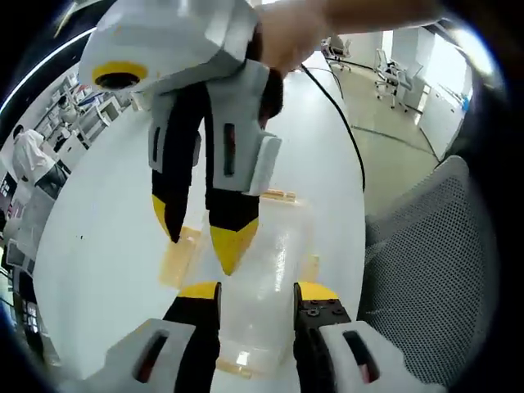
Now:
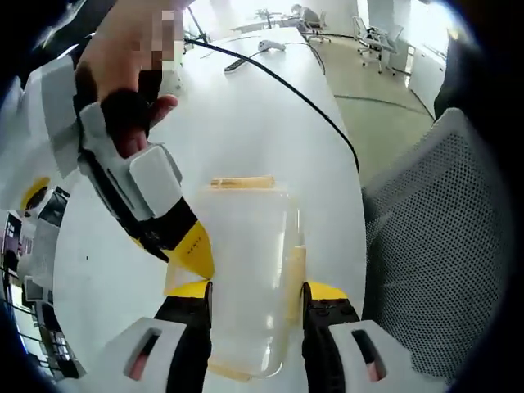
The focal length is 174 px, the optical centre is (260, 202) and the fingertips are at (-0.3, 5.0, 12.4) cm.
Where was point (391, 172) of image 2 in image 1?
[395, 203]
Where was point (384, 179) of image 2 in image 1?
[387, 209]
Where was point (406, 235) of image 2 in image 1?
[400, 259]
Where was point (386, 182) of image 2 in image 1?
[387, 212]
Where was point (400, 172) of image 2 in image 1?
[402, 205]
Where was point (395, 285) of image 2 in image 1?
[388, 305]
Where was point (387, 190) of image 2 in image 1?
[388, 219]
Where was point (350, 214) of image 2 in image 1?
[353, 236]
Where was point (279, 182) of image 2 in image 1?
[299, 199]
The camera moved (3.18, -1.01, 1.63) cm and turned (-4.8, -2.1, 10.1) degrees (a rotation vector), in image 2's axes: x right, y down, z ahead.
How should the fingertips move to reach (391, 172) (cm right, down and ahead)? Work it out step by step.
Match in image 1: (395, 203)
Lens distortion: too large to triangulate
Depth by eye ≈ 15.8 cm
Right of the camera ≈ 15.3 cm
Down from the camera ≈ -3.5 cm
From the fingertips = (right, down, depth) - fingertips = (15.3, -3.5, 15.8) - (-0.3, 5.0, 12.4) = (15.6, -8.5, 3.4) cm
Is that point where the fingertips would close? no
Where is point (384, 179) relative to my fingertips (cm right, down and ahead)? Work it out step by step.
Match in image 1: (387, 209)
Lens distortion: too large to triangulate
Depth by eye ≈ 17.2 cm
Right of the camera ≈ 15.2 cm
Down from the camera ≈ -2.8 cm
From the fingertips = (right, down, depth) - fingertips = (15.2, -2.8, 17.2) - (-0.3, 5.0, 12.4) = (15.5, -7.8, 4.8) cm
Is that point where the fingertips would close? no
